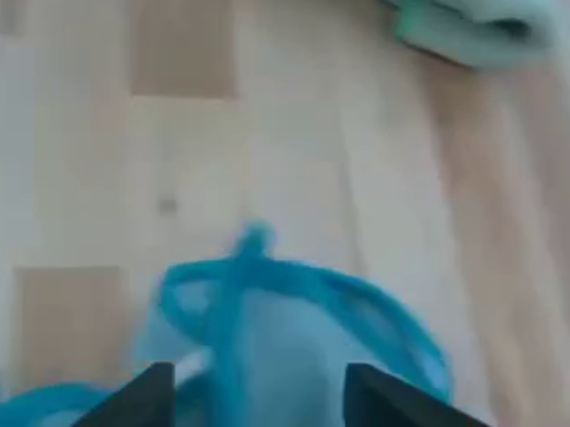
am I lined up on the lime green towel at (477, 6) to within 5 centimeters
no

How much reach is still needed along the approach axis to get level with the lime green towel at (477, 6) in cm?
~16.5 centimeters

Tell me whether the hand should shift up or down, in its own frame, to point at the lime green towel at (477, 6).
up

